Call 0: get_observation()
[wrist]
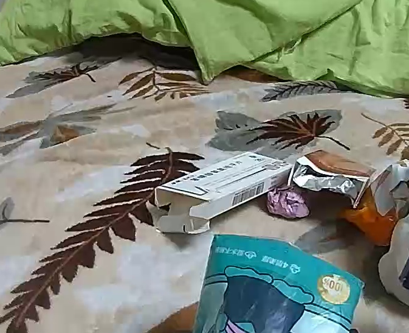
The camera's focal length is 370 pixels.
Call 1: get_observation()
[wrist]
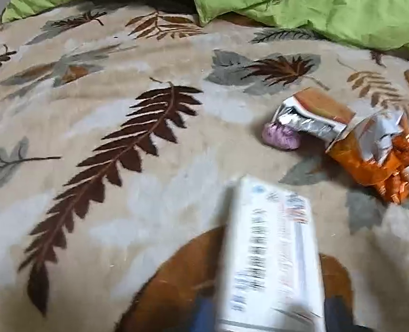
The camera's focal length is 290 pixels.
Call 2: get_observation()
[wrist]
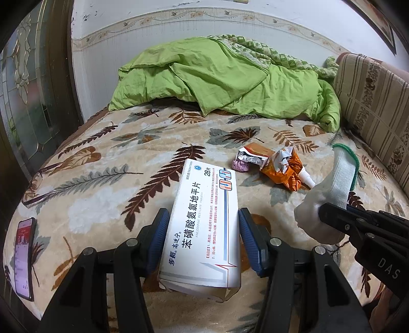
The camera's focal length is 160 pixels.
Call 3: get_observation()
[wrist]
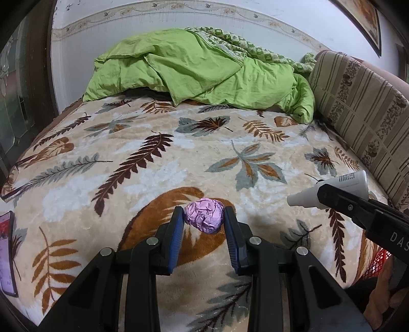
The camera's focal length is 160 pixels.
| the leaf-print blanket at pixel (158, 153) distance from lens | 0.294 metres |
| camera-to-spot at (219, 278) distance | 0.136 metres |
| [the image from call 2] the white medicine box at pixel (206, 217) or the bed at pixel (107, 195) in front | The white medicine box |
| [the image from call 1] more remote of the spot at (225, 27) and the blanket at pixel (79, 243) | The spot at (225, 27) |
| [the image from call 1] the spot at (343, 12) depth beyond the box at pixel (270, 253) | 0.327 metres |
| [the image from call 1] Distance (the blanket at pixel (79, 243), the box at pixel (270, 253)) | 0.114 metres |
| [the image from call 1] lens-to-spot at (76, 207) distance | 0.184 metres |
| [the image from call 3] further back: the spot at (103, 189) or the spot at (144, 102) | The spot at (144, 102) |
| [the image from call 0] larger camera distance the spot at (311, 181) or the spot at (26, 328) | The spot at (311, 181) |
